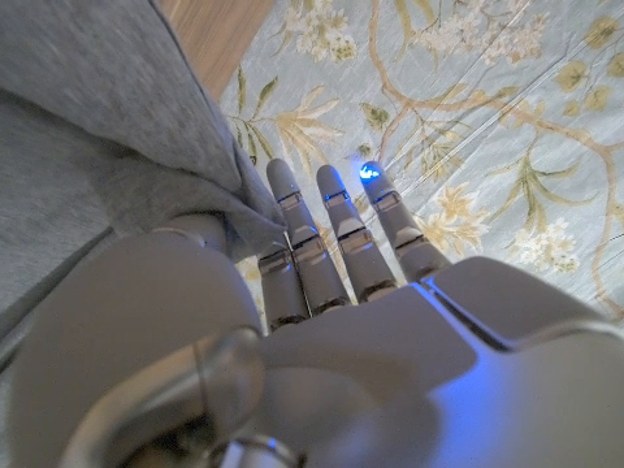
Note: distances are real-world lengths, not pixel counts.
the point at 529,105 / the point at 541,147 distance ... 5.4 cm
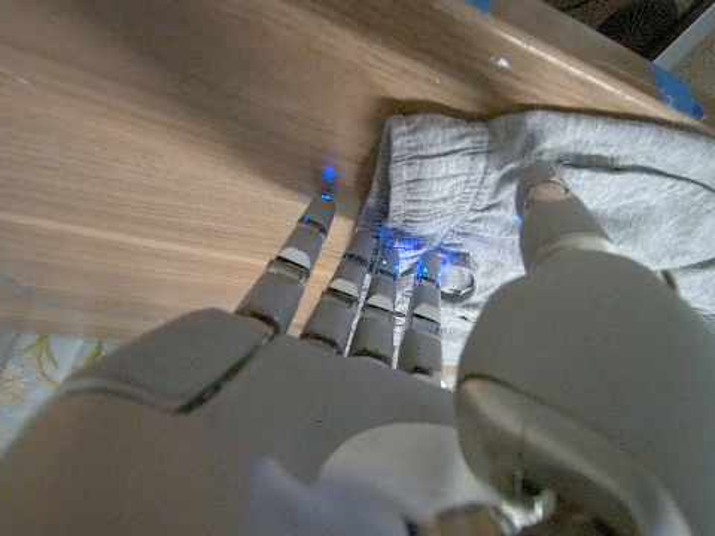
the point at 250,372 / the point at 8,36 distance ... 14.0 cm
